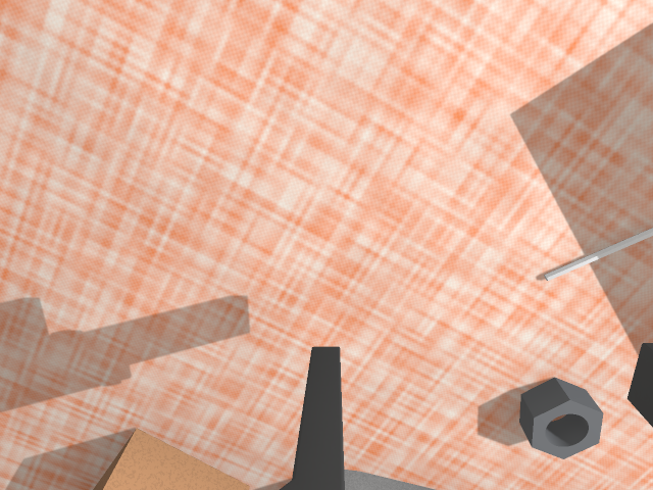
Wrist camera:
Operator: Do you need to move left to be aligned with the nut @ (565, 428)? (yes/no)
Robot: No.
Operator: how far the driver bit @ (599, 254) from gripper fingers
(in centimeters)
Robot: About 11.7 cm.
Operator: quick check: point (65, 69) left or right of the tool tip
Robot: Left.
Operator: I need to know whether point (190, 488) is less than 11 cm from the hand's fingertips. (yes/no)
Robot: No.
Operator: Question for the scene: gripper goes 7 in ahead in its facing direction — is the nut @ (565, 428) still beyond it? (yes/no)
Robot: No.
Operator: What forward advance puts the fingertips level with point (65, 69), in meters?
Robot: About 0.093 m.
